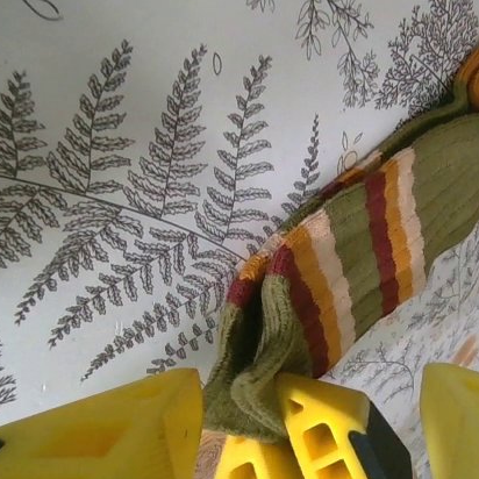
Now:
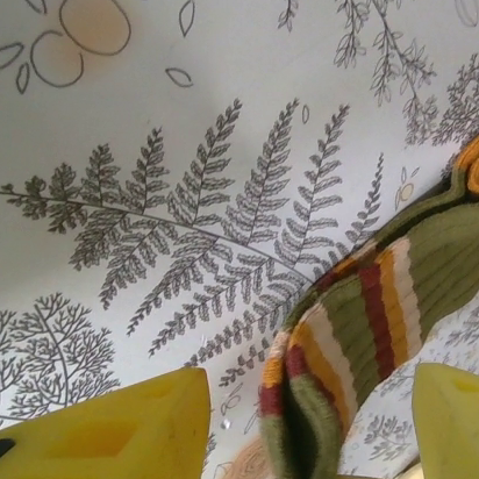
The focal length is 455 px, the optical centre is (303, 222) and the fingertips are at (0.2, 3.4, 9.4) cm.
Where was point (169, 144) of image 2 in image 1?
[39, 92]
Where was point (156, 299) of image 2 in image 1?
[49, 281]
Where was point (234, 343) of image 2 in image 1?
[158, 330]
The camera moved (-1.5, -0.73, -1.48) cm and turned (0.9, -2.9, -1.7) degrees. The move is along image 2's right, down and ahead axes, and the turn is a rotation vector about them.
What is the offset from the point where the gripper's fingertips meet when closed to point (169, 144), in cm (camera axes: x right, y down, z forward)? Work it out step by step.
Match in image 1: (39, 92)
Lens distortion: small
Corrected for the turn = (39, 92) rotated by (-0.9, 2.9, 1.7) degrees = (74, 96)
Shift in x = 74 − 169 = -95 px
Pixels from centre = 74 − 303 = -229 px
Depth = (focal length × move right − pixels from centre × move ahead) ÷ shift = (455 × (-1.5) − (-229) × (-1.48)) ÷ (-95) = (-682.5 − 338.92) ÷ (-95) = -1021.42 ÷ (-95) = 10.8 cm
Right of the camera = (x − centre x) × depth ÷ focal length = (169 − 303) × 10.8 ÷ 455 = -3.2 cm
Down from the camera = (y − centre y) × depth ÷ focal length = (144 − 222) × 10.8 ÷ 455 = -1.9 cm
Offset = (right, down, depth) − fingertips = (-3.2, -1.9, 10.8) − (0.2, 3.4, 9.4) = (-3.4, -5.3, 1.4) cm
Would closing now pinch that exact spot? no
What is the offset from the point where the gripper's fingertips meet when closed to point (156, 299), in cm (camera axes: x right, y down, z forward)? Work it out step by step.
Match in image 1: (49, 281)
Lens distortion: small
Corrected for the turn = (49, 281) rotated by (-0.9, 2.9, 1.7) degrees = (76, 280)
Shift in x = 76 − 156 = -80 px
Pixels from centre = 76 − 303 = -227 px
Depth = (focal length × move right − pixels from centre × move ahead) ÷ shift = (455 × (-1.5) − (-227) × (-1.48)) ÷ (-80) = (-682.5 − 335.96) ÷ (-80) = -1018.46 ÷ (-80) = 12.7 cm
Right of the camera = (x − centre x) × depth ÷ focal length = (156 − 303) × 12.7 ÷ 455 = -4.1 cm
Down from the camera = (y − centre y) × depth ÷ focal length = (299 − 222) × 12.7 ÷ 455 = 2.1 cm
Offset = (right, down, depth) − fingertips = (-4.1, 2.1, 12.7) − (0.2, 3.4, 9.4) = (-4.3, -1.3, 3.3) cm
Would closing now pinch that exact spot? no
